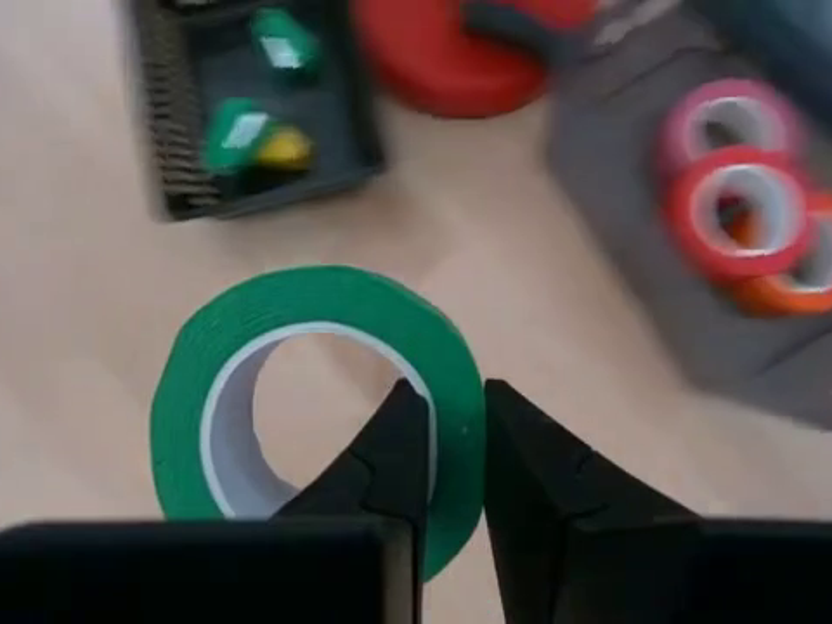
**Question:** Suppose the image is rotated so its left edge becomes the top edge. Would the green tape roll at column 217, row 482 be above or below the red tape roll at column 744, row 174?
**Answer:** above

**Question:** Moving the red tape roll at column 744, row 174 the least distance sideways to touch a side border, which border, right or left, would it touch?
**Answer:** right

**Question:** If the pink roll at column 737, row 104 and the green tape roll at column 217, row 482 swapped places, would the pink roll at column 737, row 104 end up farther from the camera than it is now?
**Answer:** no

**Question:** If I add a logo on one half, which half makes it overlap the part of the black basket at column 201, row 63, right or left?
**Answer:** left

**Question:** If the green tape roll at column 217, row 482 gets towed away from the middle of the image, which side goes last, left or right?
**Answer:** right

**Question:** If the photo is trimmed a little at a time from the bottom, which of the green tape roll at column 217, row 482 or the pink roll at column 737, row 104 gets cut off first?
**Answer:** the green tape roll

